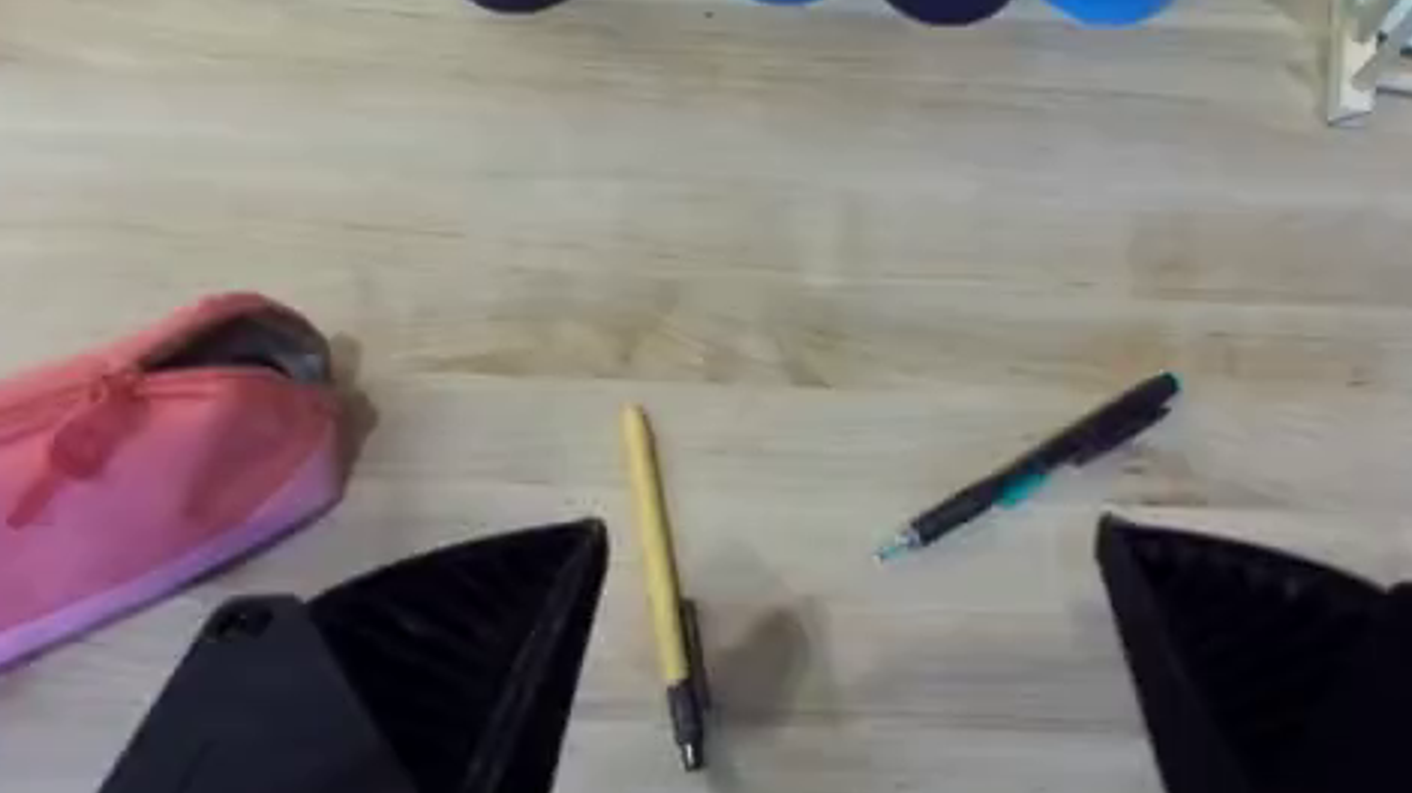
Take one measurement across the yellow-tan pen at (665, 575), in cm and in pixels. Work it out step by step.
Real size ≈ 14.3 cm
Endpoints: (635, 408), (700, 766)
Size in the image = √((700 − 635)² + (766 − 408)²) = 364 px
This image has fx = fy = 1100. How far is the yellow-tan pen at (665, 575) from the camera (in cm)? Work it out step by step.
Depth = focal length × real size / size in the image = 1100 × 14.3 / 364 = 43.2 cm
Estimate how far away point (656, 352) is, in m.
0.461
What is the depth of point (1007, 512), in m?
0.448
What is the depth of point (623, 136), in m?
0.486
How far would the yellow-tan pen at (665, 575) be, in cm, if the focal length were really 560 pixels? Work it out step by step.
Depth = focal length × real size / size in the image = 560 × 14.3 / 364 = 22.0 cm
